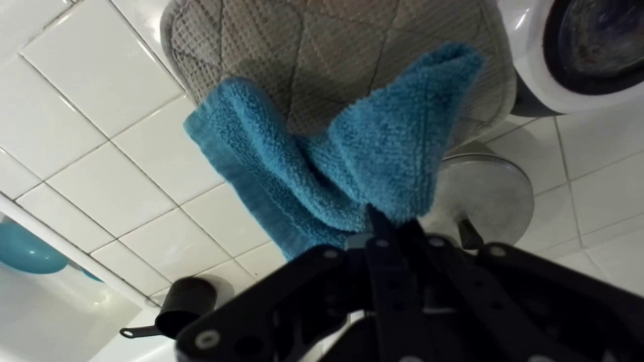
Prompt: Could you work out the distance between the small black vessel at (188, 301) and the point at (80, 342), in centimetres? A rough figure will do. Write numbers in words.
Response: fifty-two centimetres

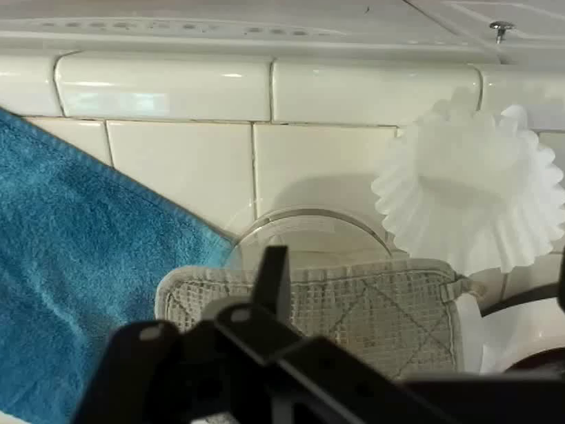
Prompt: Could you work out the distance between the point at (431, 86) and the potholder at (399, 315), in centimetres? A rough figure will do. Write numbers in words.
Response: seventeen centimetres

